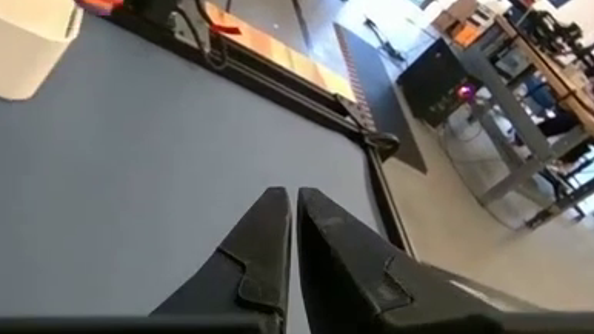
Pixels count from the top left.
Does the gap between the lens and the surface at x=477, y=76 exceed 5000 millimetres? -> no
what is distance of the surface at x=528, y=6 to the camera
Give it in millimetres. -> approximately 4114 millimetres
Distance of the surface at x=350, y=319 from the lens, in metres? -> approximately 0.07 metres
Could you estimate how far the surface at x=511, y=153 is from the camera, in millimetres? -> approximately 3716 millimetres
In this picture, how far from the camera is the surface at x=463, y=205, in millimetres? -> approximately 3284 millimetres
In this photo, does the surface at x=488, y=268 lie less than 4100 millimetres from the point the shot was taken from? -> yes
